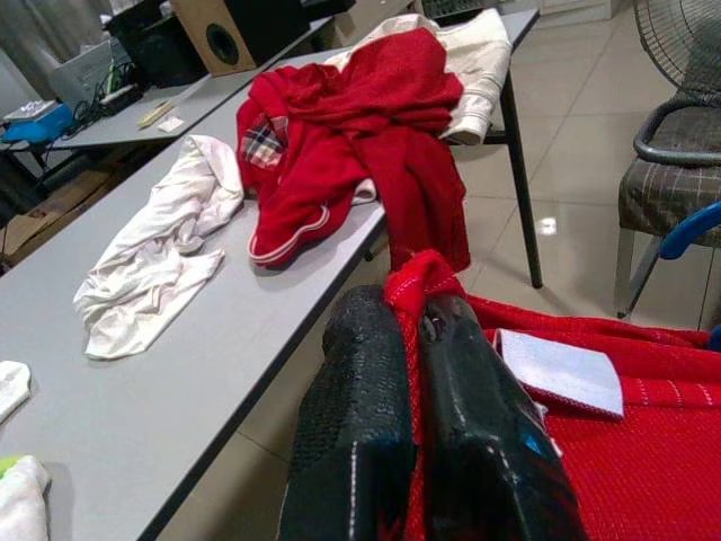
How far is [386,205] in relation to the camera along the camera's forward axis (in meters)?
0.537

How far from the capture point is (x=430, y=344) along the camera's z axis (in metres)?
0.070

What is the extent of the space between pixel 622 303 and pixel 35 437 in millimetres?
1157

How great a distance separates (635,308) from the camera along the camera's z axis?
116.1 centimetres

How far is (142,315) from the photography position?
54.1 centimetres

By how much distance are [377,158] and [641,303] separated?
944 mm

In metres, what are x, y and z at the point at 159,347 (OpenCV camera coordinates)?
(-0.224, 0.083, 0.502)

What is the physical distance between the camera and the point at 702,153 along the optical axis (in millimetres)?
855

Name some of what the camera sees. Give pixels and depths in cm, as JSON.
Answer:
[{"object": "chair", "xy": [671, 157], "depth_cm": 87.5}]

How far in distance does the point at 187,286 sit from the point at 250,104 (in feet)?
0.940

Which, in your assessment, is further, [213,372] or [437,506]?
[213,372]

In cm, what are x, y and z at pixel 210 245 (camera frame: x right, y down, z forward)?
(-21.2, -3.6, 63.2)

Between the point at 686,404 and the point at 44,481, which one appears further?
the point at 44,481

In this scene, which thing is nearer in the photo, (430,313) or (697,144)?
(430,313)

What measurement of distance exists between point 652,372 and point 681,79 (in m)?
1.124

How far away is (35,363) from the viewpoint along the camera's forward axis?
57.0cm

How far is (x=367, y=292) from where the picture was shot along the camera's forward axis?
0.082 meters

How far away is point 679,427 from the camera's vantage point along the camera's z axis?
0.343 ft
